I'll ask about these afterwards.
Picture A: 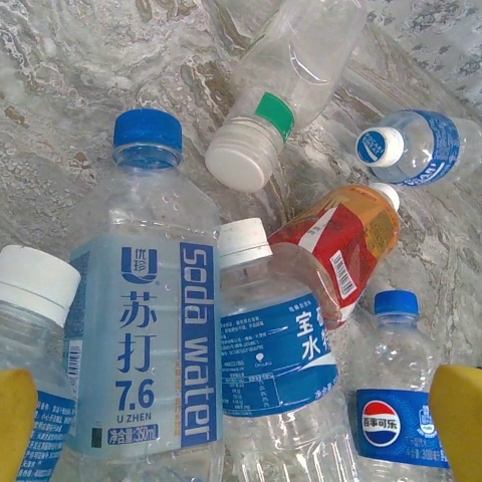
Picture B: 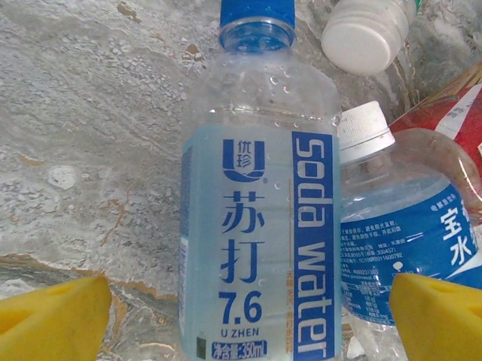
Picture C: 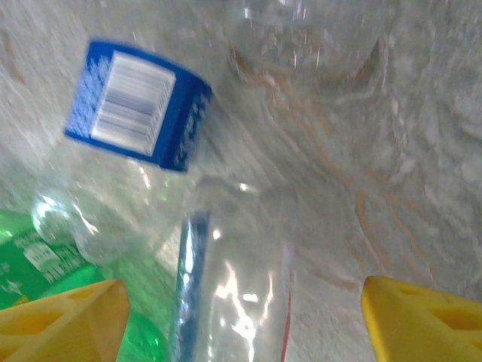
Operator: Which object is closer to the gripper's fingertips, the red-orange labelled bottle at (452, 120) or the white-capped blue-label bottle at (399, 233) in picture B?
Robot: the white-capped blue-label bottle
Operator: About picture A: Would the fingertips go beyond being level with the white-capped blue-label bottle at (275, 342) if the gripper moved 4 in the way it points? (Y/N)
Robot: Y
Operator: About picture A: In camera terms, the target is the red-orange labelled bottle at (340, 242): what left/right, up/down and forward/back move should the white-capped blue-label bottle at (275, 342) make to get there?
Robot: right 1.6 in / up 1.7 in / forward 1.7 in
